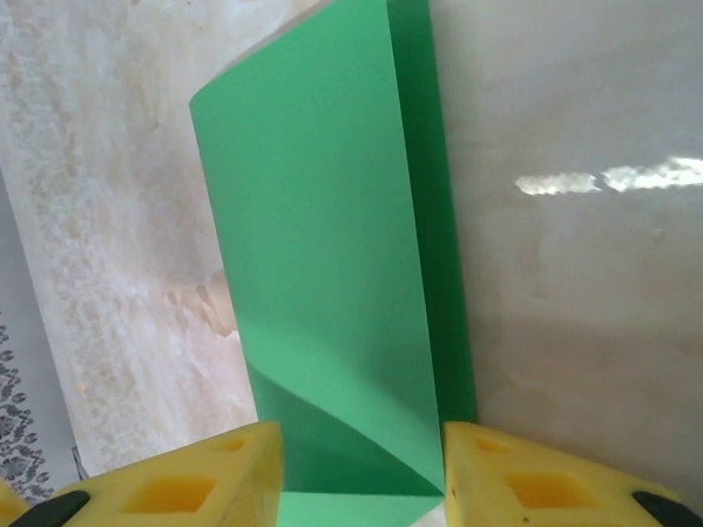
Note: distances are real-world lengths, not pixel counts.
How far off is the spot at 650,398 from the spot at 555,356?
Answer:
1.5 cm
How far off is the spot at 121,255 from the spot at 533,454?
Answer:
24.1 cm
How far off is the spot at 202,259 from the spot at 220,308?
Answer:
2.0 cm
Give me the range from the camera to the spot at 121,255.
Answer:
25.4 cm
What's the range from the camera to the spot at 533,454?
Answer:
7.3 cm
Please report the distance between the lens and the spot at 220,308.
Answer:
17.5 cm
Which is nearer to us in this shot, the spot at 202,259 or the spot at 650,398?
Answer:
the spot at 650,398
